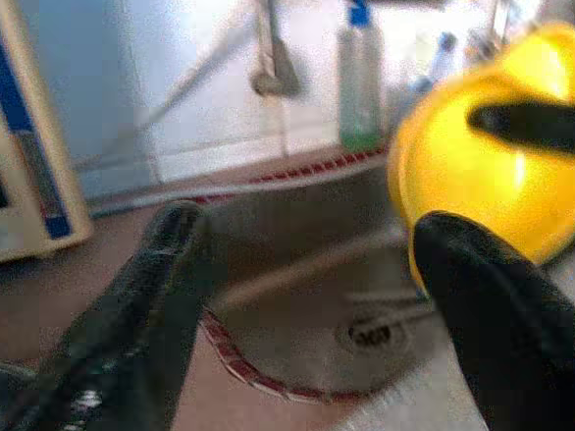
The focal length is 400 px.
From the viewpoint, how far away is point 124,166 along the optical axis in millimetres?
495

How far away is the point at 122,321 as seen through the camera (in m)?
0.06

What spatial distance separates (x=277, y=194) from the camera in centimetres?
51.2

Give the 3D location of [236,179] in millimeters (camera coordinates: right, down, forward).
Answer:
(-68, -48, 531)

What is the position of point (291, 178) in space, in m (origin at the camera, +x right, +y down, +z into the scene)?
(0.005, -0.049, 0.530)

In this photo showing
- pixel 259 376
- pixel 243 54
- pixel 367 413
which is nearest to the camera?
pixel 367 413

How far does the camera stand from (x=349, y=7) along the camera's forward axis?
56.0cm

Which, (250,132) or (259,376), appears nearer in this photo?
(259,376)

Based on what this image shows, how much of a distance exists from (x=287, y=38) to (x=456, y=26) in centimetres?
28.0

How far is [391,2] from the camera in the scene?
2.041 feet

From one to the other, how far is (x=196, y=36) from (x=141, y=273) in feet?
1.60

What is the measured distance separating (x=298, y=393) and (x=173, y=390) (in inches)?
6.35

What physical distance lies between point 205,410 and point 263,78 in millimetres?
429

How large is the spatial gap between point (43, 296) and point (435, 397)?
291mm

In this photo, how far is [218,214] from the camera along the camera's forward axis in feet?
1.57

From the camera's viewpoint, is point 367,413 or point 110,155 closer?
point 367,413

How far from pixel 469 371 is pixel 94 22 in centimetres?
50.0

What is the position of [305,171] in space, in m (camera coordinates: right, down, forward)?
(0.025, -0.061, 0.551)

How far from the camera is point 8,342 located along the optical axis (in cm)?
26.7

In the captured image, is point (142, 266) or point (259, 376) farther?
point (259, 376)

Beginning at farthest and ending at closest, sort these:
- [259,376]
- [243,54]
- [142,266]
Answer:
[243,54]
[259,376]
[142,266]

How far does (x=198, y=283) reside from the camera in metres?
0.09

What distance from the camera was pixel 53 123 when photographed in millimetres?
316
